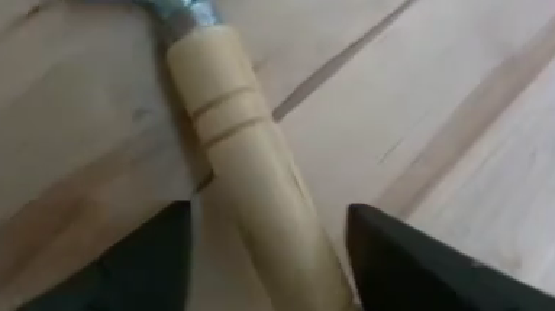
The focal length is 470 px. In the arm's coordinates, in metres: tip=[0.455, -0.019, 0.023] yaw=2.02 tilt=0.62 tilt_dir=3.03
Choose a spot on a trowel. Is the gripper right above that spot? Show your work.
Trowel: pixel (247, 151)
Where the gripper would land: (272, 222)
Error right in the picture ≈ -0.009 m
Error up in the picture ≈ 0.016 m
Picture right, in the arm's axes = (cos(yaw), sin(yaw)) = (cos(2.02), sin(2.02)) = (-0.434, 0.901)
Picture up, in the arm's axes = (-sin(yaw), cos(yaw)) = (-0.901, -0.434)
Move = error right × picture right + error up × picture up = -0.009 × (-0.434, 0.901) + 0.016 × (-0.901, -0.434) = (-0.011, -0.015) m
Target = tip + move = (0.455, -0.019) + (-0.011, -0.015) = (0.444, -0.034) m
Length of the move = √((-0.011)² + (-0.015)²) = 0.019 m
Lined up (within 0.02 m)? 0.019 < 0.02, so yes
